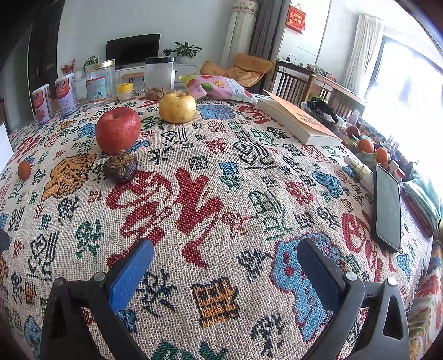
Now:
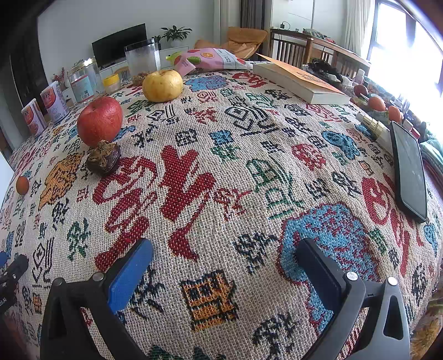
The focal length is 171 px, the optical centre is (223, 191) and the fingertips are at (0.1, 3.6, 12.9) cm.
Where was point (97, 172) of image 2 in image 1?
[111, 178]
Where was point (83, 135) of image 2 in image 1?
[103, 140]
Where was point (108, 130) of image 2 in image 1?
[128, 141]
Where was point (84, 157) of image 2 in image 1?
[97, 160]
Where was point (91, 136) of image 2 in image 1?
[111, 143]
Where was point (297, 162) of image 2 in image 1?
[290, 197]
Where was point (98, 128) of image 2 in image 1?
[119, 137]
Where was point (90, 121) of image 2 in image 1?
[113, 129]
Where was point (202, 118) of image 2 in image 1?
[213, 148]
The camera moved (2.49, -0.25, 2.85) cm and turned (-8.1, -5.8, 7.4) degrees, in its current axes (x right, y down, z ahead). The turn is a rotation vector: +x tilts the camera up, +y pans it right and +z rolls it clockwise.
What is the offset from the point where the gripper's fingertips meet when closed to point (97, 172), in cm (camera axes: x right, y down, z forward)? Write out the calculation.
Match in image 1: (111, 178)
Lens distortion: too large to triangulate
Estimated depth ≈ 14.4 cm
Right of the camera ≈ -13.4 cm
Down from the camera ≈ -2.0 cm
From the fingertips = (right, down, depth) - fingertips = (-13.4, -2.0, 14.4) - (0.1, 3.6, 12.9) = (-13.5, -5.6, 1.5) cm
Between the fingers? no
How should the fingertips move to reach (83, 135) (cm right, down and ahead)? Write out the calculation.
Match in image 1: (103, 140)
Lens distortion: too large to triangulate
Estimated depth ≈ 15.2 cm
Right of the camera ≈ -17.6 cm
Down from the camera ≈ -7.0 cm
From the fingertips = (right, down, depth) - fingertips = (-17.6, -7.0, 15.2) - (0.1, 3.6, 12.9) = (-17.7, -10.6, 2.3) cm
Between the fingers? no
